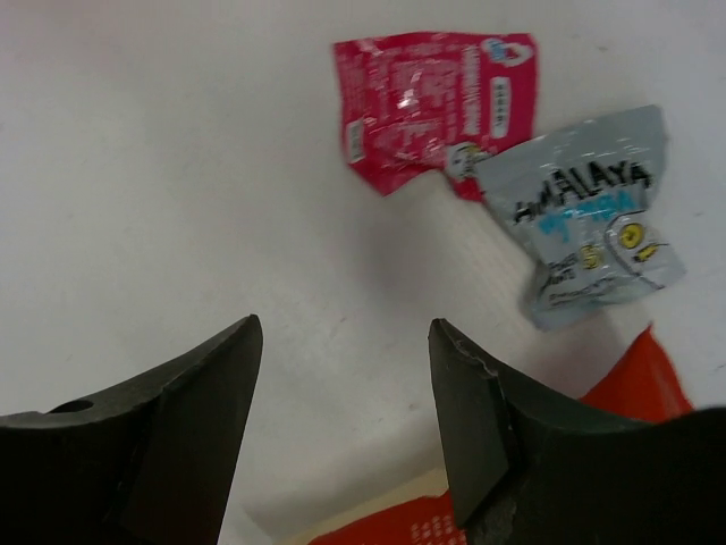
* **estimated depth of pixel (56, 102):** 10 inches
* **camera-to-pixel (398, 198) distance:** 10 inches
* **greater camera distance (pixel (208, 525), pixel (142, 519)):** Pixel (208, 525)
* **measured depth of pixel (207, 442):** 4 inches
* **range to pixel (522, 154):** 9 inches
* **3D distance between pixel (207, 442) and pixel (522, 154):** 8 inches
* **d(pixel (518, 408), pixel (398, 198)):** 7 inches
